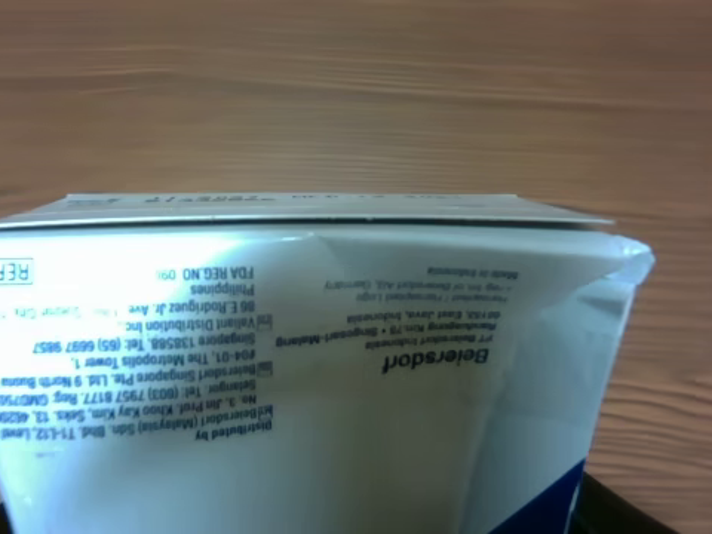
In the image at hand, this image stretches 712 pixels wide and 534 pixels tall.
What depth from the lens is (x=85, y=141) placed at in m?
0.357

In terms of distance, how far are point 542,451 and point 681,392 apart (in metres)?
0.358

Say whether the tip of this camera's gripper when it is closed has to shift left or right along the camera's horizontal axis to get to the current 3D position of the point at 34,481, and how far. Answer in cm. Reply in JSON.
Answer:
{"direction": "left", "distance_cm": 3.1}

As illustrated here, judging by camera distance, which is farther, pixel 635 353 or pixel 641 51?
pixel 641 51

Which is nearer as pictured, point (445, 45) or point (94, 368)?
point (94, 368)

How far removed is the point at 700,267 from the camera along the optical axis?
1.237ft

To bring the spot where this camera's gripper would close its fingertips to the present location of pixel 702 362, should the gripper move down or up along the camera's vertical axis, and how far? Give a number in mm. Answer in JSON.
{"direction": "down", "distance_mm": 34}

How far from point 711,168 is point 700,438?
20.1 centimetres

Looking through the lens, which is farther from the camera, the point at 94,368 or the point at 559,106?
the point at 559,106

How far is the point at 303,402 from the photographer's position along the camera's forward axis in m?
0.062

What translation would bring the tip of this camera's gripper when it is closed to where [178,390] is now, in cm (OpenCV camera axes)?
(-1.3, -1.9, -3.7)

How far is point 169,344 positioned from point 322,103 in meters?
0.350

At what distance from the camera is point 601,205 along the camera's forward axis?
0.379 m

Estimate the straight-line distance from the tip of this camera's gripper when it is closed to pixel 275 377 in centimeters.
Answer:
4.0

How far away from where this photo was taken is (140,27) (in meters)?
0.377

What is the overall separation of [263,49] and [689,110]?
0.339 metres

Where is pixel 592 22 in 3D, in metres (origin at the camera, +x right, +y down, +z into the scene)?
(0.191, -0.199, 0.407)

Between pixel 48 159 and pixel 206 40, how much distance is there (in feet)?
0.516

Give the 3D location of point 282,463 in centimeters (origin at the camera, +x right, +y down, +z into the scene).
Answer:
(-1.0, 2.6, 6.3)

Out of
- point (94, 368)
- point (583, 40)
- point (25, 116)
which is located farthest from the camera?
point (583, 40)

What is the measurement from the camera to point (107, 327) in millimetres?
54

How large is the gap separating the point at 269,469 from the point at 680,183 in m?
0.424

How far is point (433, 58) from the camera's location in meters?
0.391

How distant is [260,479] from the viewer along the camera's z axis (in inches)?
2.50

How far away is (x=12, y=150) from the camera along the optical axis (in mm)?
351

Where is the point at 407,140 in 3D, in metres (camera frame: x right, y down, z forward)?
(0.039, -0.098, 0.377)

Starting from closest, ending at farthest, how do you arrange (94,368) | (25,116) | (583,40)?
(94,368)
(25,116)
(583,40)
